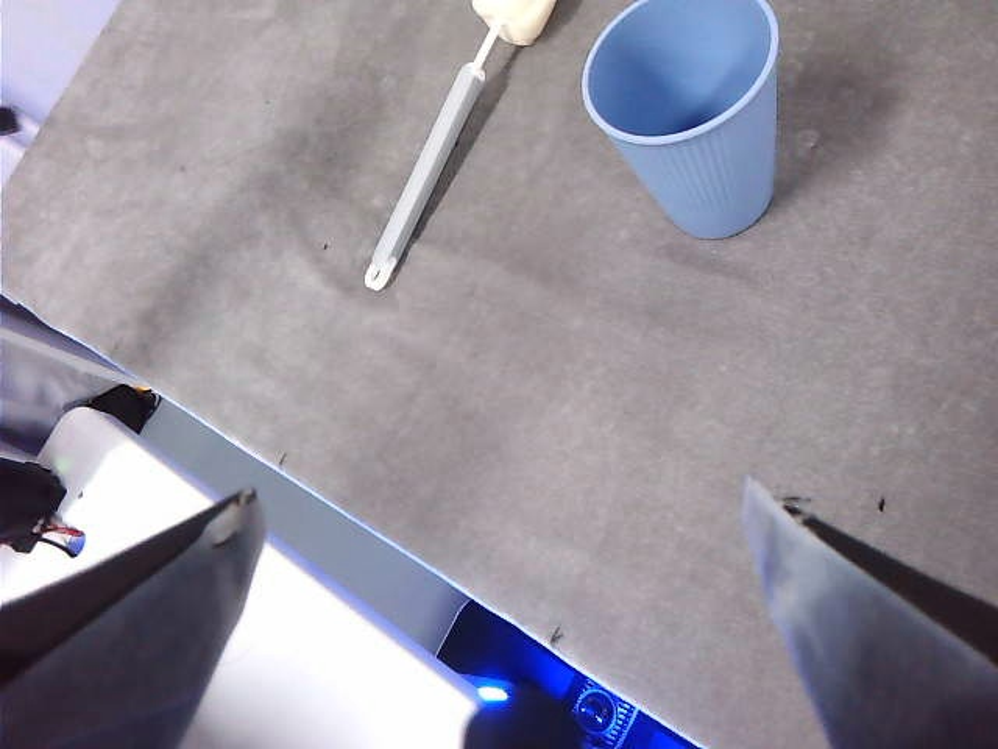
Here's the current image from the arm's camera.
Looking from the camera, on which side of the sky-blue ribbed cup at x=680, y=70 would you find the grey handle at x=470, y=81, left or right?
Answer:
Left
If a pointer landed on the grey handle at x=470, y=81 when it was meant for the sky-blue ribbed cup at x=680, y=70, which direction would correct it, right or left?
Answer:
Right
